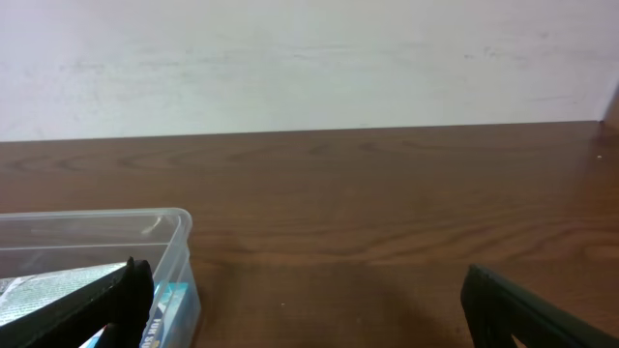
Query: would 0.076 m of forward travel leave the gripper short of the container at (52, 242)
Reply YES or NO.
Result: YES
Query: side-to-side offset of the container at (52, 242) from fingertips
Result: Left by 0.231 m
